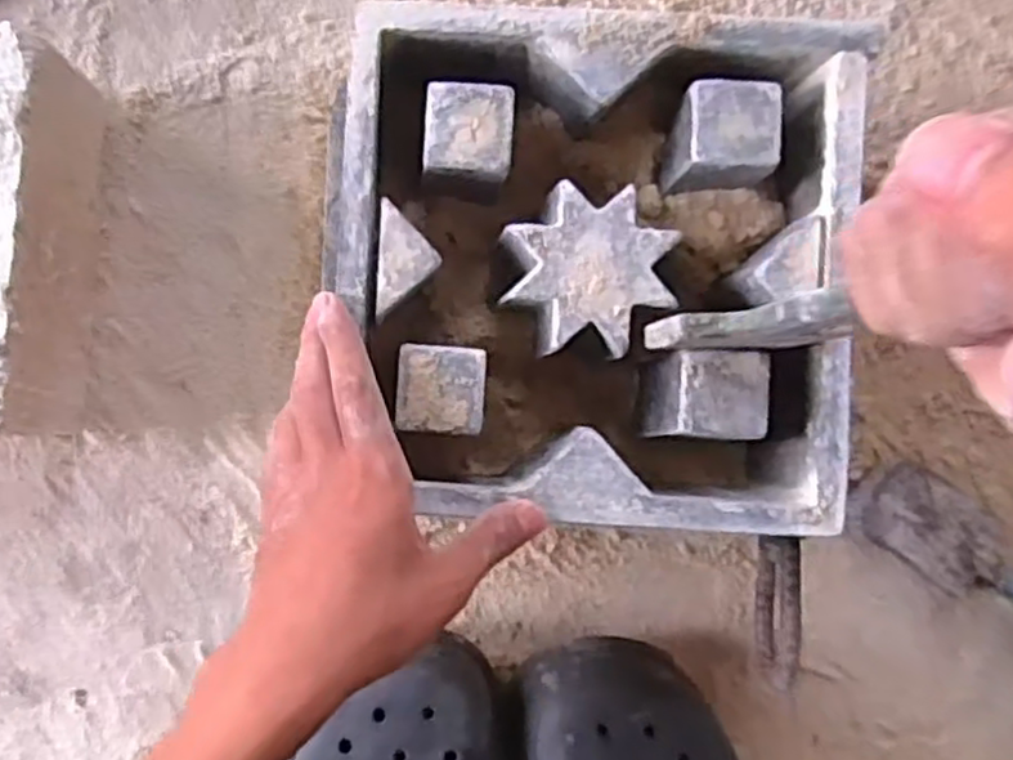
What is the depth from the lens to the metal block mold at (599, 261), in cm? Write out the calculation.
Edges: (325, 198), (862, 198)
Physical span across the line of sight: about 26.0 cm
Span in the image = 862 - 325 = 537 px
Focal length: about 900 px
Distance from the camera = focal length * physical span / span in the image = 900 * 26.0 / 537 = 43.6 cm
